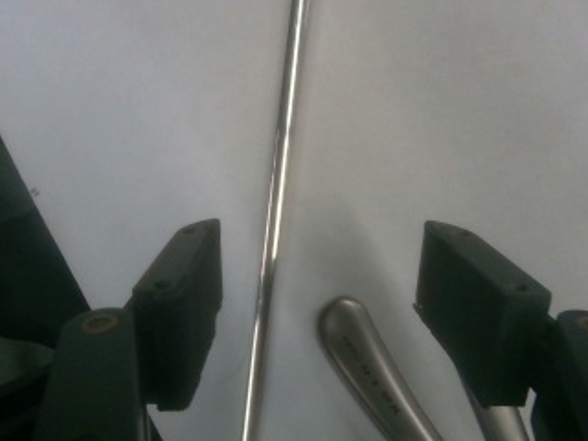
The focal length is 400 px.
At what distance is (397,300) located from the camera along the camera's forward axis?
13.5cm

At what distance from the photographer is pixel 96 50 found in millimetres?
139

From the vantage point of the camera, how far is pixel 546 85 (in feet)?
0.450

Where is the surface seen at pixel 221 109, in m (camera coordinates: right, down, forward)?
(-0.025, -0.038, 0.138)

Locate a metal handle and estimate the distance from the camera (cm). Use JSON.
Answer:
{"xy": [364, 366], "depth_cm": 12.8}

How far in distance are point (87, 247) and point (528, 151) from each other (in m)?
0.154

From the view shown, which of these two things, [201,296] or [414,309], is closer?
[201,296]

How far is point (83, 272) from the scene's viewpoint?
13.5 centimetres

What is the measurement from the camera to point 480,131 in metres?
0.137

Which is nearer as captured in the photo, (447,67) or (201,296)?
(201,296)

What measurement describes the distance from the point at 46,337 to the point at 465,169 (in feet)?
0.641

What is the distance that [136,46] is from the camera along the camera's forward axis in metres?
0.139

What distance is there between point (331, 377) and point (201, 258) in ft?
0.245

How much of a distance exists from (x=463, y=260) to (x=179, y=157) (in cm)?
9.7

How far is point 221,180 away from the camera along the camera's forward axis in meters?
0.137

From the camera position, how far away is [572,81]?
0.450 ft

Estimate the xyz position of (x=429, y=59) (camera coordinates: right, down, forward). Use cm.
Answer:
(4.6, -5.5, 13.8)
